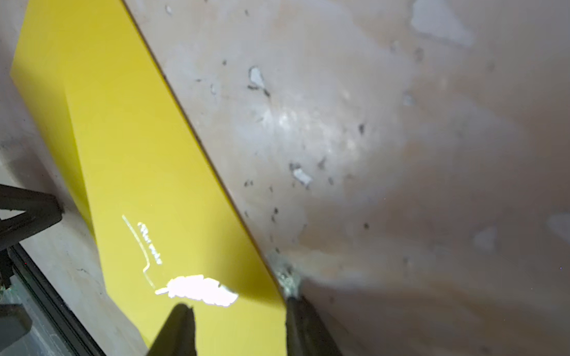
Not the pixel distance, the real one: how far is pixel (485, 32) from pixel (264, 348)?
4.0 inches
Which is nearest the camera out of pixel (485, 32) and pixel (41, 141)?
pixel (485, 32)
i need the depth for pixel (264, 348)
4.6 inches
I need to know: is pixel (569, 74) over 0.94 inches from the camera? Reply YES or NO.
YES
I'd like to know the distance between pixel (441, 226) and pixel (76, 246).
7.7 inches
Quick one: depth of pixel (441, 226)?
2.8 inches
Looking at this photo, what's the depth of pixel (76, 246)?
7.7 inches
How far does the camera sit from pixel (4, 223)?
7.4 inches
